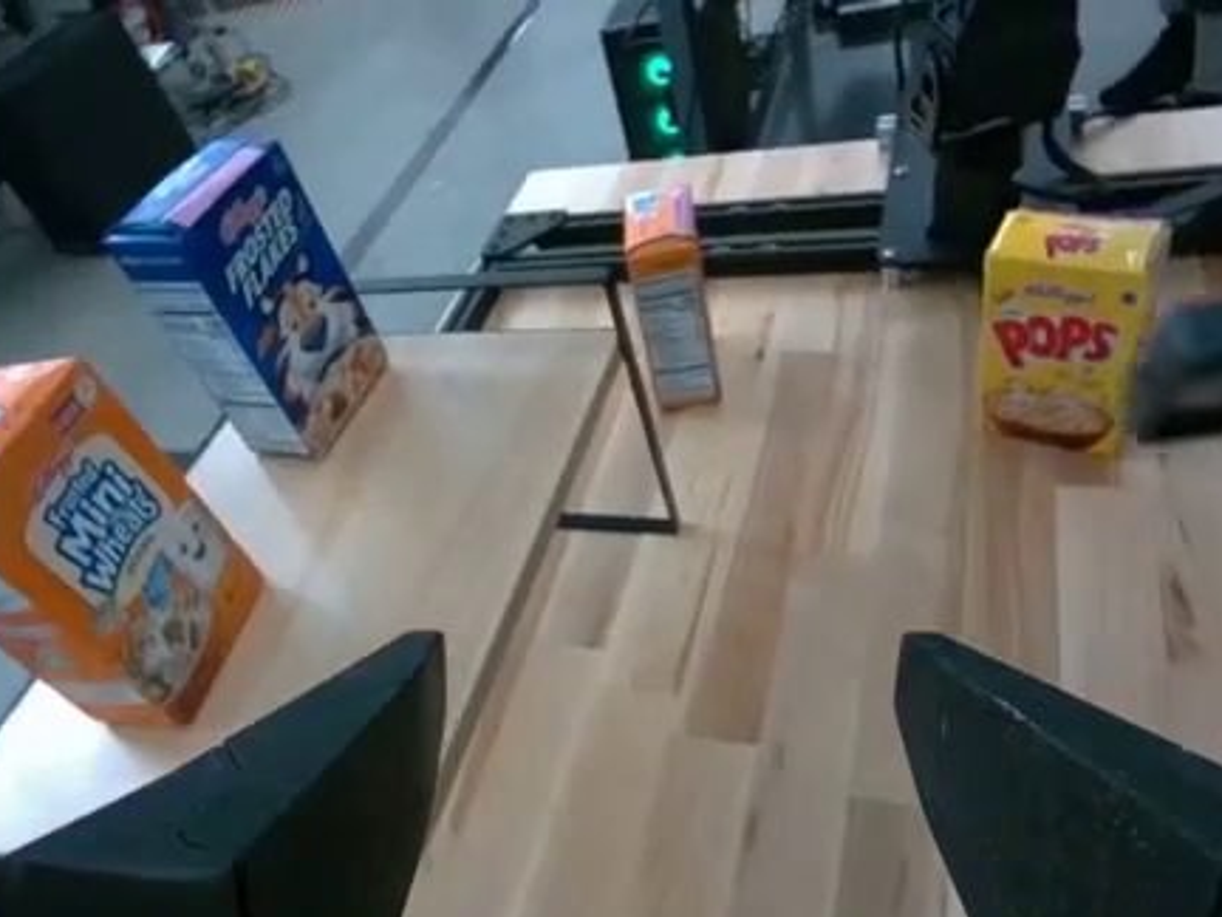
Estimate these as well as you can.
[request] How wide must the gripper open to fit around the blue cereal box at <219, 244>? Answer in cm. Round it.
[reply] It measures about 8 cm.
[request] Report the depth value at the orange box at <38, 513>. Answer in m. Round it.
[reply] Around 0.28 m.
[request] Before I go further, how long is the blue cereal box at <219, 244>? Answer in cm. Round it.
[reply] I'd say 13 cm.
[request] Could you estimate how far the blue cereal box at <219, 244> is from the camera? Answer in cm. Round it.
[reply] About 36 cm from the camera.
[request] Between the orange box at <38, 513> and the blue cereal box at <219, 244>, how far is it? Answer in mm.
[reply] That's roughly 132 mm.
